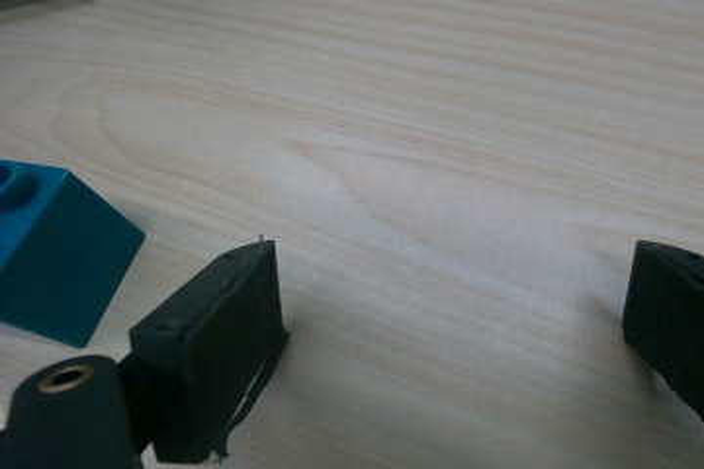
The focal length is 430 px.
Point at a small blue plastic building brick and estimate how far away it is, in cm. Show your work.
Pixel: (71, 241)
Endpoints: (29, 328), (78, 180)
Apparent size = √((78 - 29)² + (328 - 180)²) = 156 px
True size ≈ 3.2 cm
Depth = focal length · true size / apparent size = 430 · 3.2 / 156 = 8.8 cm
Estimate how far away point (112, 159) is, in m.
0.128
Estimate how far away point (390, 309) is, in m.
0.104
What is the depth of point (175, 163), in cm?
12.7
